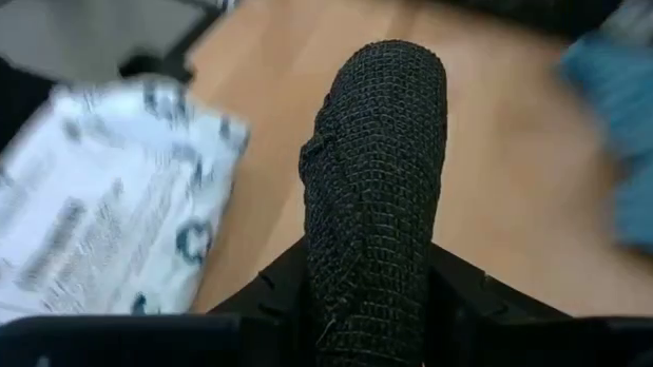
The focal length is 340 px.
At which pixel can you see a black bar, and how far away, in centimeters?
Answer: (376, 196), 7 cm
